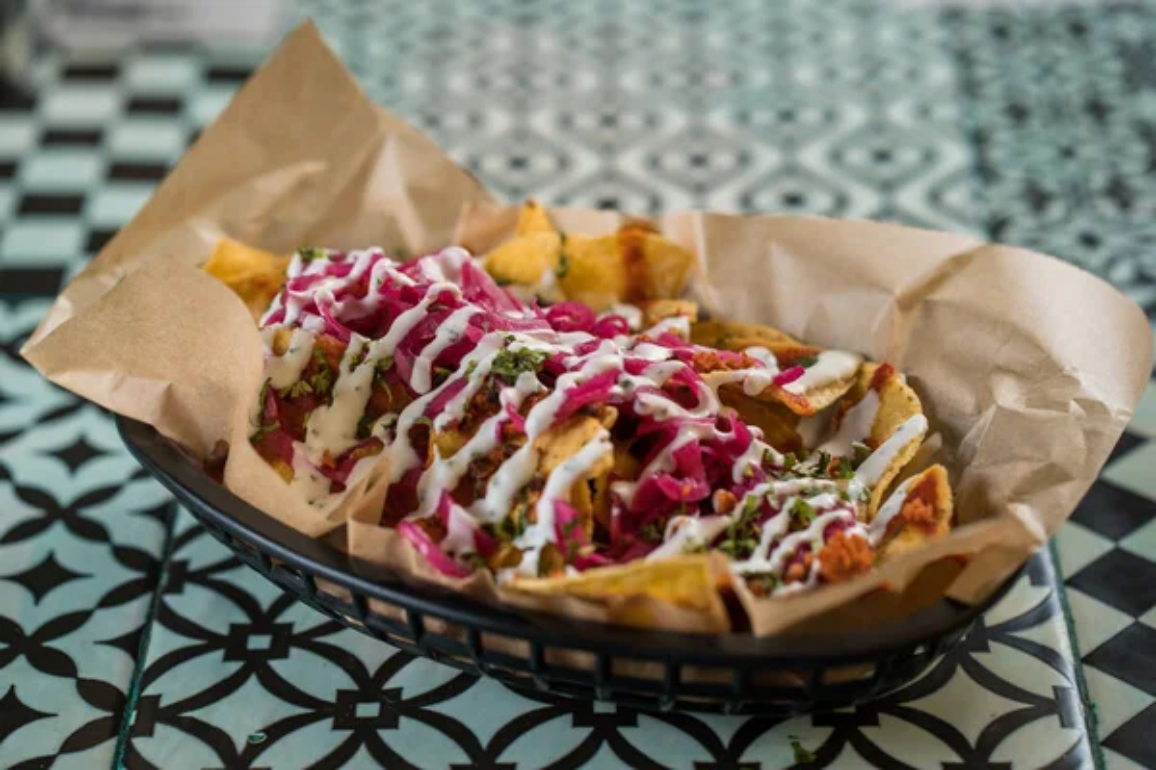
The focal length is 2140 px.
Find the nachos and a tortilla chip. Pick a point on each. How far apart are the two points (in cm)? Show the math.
Nachos: at (582, 418), depth: about 55.9 cm
Tortilla chip: at (644, 582), depth: about 51.7 cm
Offset across the image: about 4.2 cm
Depth offset = 55.9 - 51.7 = 4.2 cm
Distance = sqrt(offset across the image^2 + depth offset^2) = sqrt(4.2^2 + 4.2^2) = 5.9 cm
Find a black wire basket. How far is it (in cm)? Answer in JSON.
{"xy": [565, 641], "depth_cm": 51.5}
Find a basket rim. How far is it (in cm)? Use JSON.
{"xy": [532, 622], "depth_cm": 52.0}
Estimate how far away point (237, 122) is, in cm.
70.1
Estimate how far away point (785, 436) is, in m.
0.61
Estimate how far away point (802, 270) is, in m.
0.66
